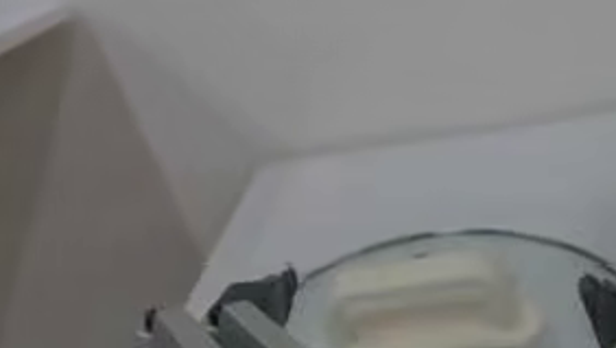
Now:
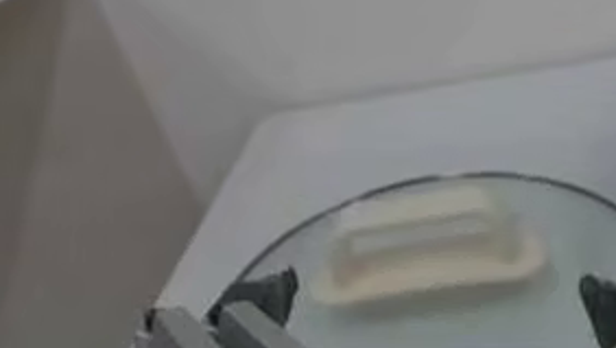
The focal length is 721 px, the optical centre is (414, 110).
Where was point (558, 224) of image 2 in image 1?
[556, 287]
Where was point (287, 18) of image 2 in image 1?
[289, 68]
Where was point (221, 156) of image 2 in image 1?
[221, 203]
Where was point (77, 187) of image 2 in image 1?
[76, 232]
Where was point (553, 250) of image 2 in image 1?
[549, 313]
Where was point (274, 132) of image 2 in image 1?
[274, 182]
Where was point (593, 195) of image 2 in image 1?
[592, 257]
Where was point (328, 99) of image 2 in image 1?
[329, 149]
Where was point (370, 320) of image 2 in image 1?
out of view
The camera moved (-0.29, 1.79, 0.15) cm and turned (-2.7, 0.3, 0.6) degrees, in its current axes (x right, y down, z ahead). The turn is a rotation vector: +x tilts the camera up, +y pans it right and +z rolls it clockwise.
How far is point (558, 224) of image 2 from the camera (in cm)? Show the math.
Same point in image 1: (556, 287)
Lens distortion: small
Without the rotation = (556, 287) rotated by (2.7, -0.3, -0.6) degrees = (552, 250)
Shift in y = 250 - 224 = 26 px
Pixels from centre = 250 - 110 = 140 px
Depth = (focal length × move down - pixels from centre × move ahead) / shift = (721 × 1.79 - 140 × 0.15) / 26 = (1290.59 - 21) / 26 = 1269.59 / 26 = 48.8 cm
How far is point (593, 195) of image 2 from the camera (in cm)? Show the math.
Same point in image 1: (592, 257)
Lens distortion: small
Without the rotation = (592, 257) rotated by (2.7, -0.3, -0.6) degrees = (588, 220)
Shift in y = 220 - 195 = 25 px
Pixels from centre = 220 - 110 = 110 px
Depth = (focal length × move down - pixels from centre × move ahead) / shift = (721 × 1.79 - 110 × 0.15) / 25 = (1290.59 - 16.5) / 25 = 1274.09 / 25 = 51.0 cm
